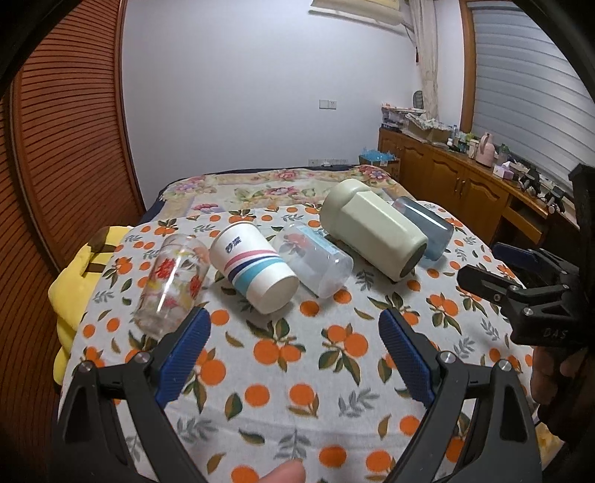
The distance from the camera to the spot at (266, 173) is 135.4 cm.
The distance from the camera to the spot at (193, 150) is 184.6 cm.
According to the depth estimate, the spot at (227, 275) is 22.7 cm from the camera.
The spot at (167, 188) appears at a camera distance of 117.8 cm.
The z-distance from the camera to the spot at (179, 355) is 7.7 cm.
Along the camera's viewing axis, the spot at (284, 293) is 22.4 cm out.
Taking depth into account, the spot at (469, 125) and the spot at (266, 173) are 180.9 cm apart.
